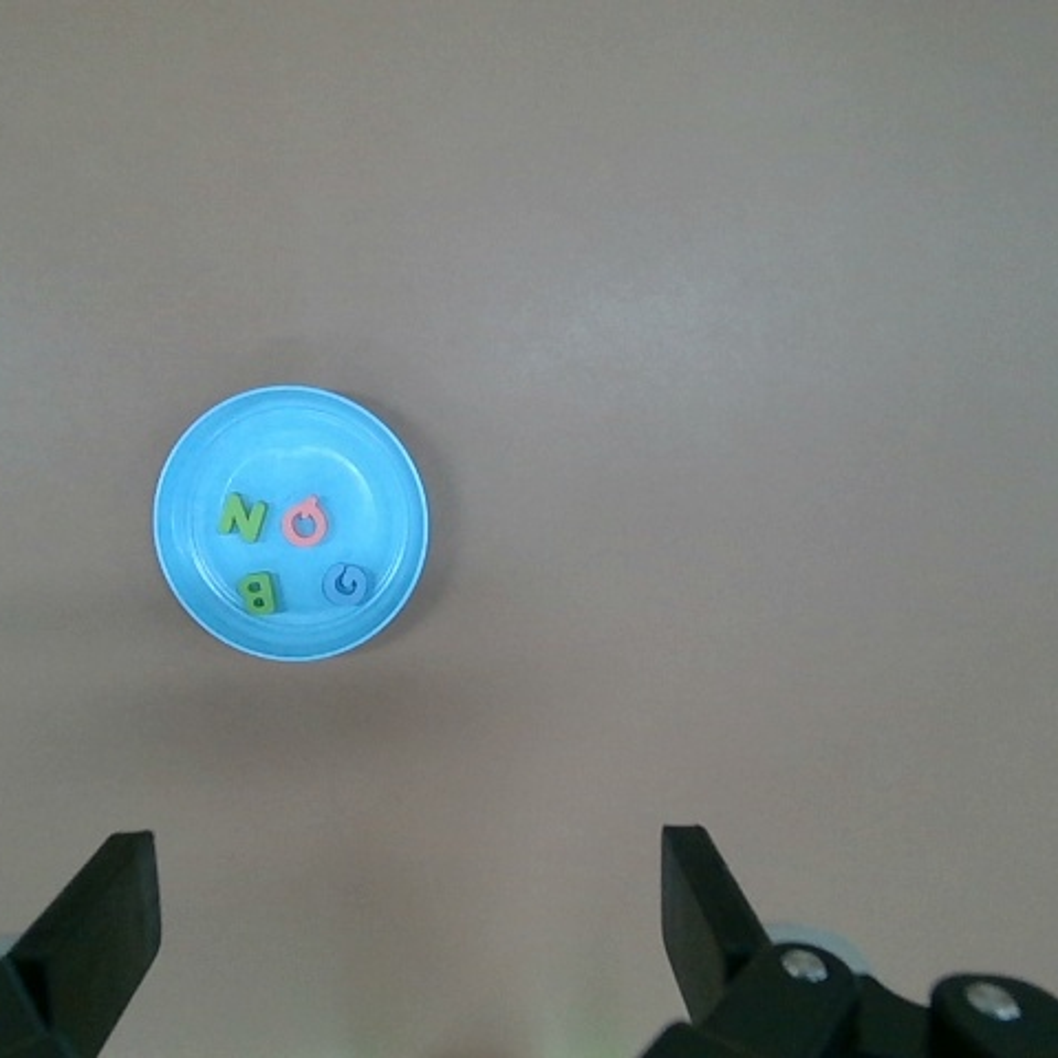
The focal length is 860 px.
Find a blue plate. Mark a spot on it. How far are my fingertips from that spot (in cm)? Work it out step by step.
Where the fingertips would meet: at (409, 843), depth ≈ 16.4 cm
Blue plate: at (292, 497), depth ≈ 62.8 cm
Ahead = object depth - fingertip depth = 62.8 - 16.4 = 46.4 cm
Right of the fingertips ≈ -11.7 cm
Down from the fingertips ≈ -8.6 cm
Total distance = √(ahead² + right² + down²) = √(46.4² + (-11.7)² + (-8.6)²) = 48.6 cm
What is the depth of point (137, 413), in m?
0.630
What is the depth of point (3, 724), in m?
0.660
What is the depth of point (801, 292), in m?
0.605
